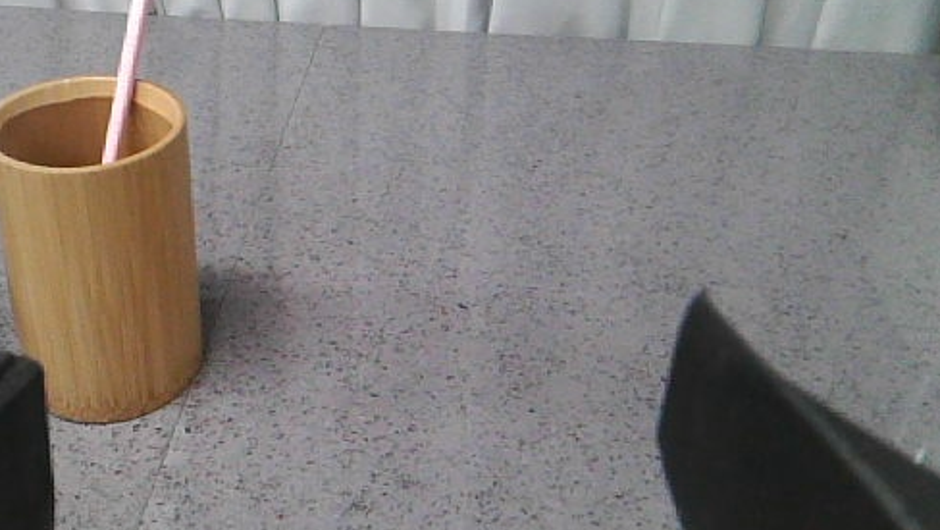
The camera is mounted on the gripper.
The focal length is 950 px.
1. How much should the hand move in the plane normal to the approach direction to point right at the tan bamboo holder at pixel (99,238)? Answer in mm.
left: 95 mm, down: 89 mm
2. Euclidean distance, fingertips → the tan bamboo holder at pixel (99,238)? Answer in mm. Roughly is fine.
269 mm
